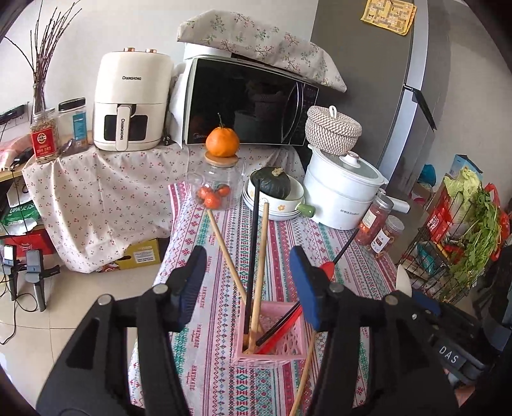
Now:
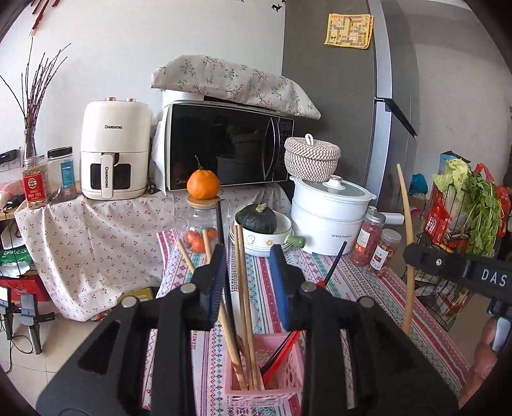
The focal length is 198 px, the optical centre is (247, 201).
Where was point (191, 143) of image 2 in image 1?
[213, 98]
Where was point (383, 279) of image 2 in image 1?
[380, 262]
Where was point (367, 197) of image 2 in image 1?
[379, 181]
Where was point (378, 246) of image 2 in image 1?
[381, 231]
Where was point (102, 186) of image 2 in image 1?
[117, 137]
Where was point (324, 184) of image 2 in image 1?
[340, 158]
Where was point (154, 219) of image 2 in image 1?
[167, 171]
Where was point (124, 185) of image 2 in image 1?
[139, 136]
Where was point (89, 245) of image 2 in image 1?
[99, 197]
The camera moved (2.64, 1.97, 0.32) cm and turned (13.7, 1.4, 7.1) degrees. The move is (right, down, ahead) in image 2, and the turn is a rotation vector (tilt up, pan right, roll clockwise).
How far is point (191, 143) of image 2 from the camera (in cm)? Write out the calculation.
Match in image 1: (213, 98)
Lens distortion: too large to triangulate
Estimated depth ≈ 50.6 cm
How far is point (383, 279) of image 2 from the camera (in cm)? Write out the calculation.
Match in image 1: (380, 262)
Lens distortion: too large to triangulate
Estimated depth ≈ 39.0 cm
